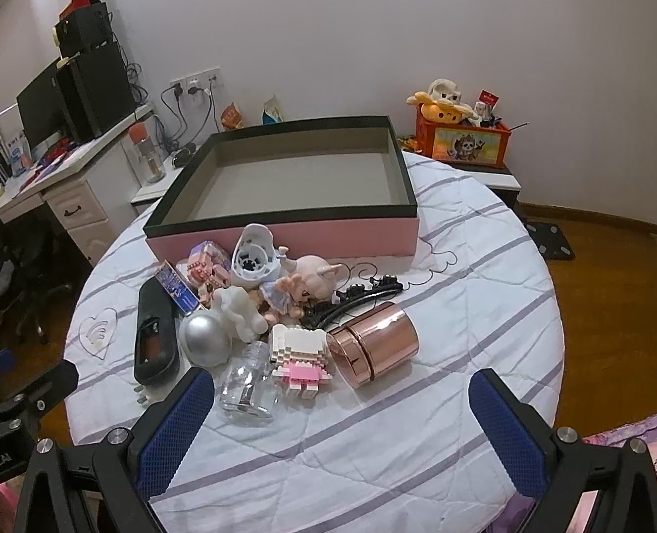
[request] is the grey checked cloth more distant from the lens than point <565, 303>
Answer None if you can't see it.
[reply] None
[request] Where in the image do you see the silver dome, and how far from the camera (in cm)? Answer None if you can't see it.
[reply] <204, 339>, 21.6 cm
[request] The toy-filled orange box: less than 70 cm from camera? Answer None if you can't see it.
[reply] No.
